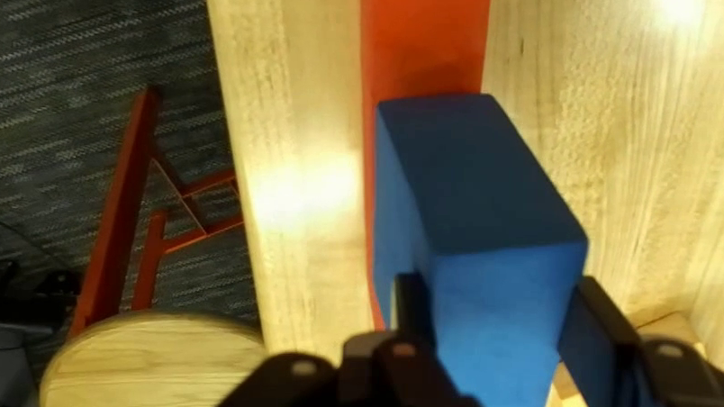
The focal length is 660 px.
Question: I'd like to know which is nearer the camera: the surface at 254,101 or the surface at 621,333.
Answer: surface at 621,333

Question: Camera distance of the surface at 535,325, in cm? No need to be exact. Digits only.
Answer: 16

Question: If you stretched a string from the surface at 185,194 straight to the surface at 226,153, how long would it be, in cm? No need to be exact. Digits only.
Answer: 16

Question: What depth would a depth sensor at the camera report for the surface at 81,234, in cm? No need to be exact. Digits only.
Answer: 145

Question: Taking depth into account, what's the distance between the surface at 621,333 and the surface at 254,101, in cm? No need to be exact. Digits only.
Answer: 18

Question: Along the viewing direction, how far away is the surface at 185,194, in cm? No need to be exact. Digits only.
Answer: 127

Question: How much distance separates the camera from the surface at 226,153, in cm? No need to be exact. Digits only.
Answer: 139

